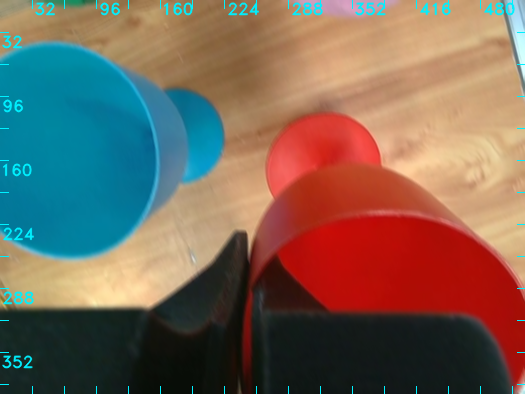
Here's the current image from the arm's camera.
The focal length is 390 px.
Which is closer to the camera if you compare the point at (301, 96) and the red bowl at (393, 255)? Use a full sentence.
Of the point at (301, 96) and the red bowl at (393, 255), the one in front from the camera's view is the red bowl at (393, 255).
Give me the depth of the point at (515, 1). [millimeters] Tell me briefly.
The scene depth at the point at (515, 1) is 320 millimeters.
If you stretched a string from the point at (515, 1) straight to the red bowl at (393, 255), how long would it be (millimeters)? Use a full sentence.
As the crow flies, the point at (515, 1) to the red bowl at (393, 255) is 297 millimeters.
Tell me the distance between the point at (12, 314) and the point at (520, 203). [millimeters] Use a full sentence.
The direct distance between the point at (12, 314) and the point at (520, 203) works out to 360 millimeters.
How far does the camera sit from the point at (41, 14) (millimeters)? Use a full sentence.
Seen from the camera, the point at (41, 14) lies at a depth of 301 millimeters.
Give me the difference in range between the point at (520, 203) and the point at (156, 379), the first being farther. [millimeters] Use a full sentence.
The offset in depth of the point at (520, 203) relative to the point at (156, 379) is 269 millimeters.
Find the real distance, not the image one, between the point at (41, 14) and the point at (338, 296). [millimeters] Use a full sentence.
Between the point at (41, 14) and the point at (338, 296), the distance is 306 millimeters.
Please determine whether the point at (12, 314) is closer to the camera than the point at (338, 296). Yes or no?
Yes.
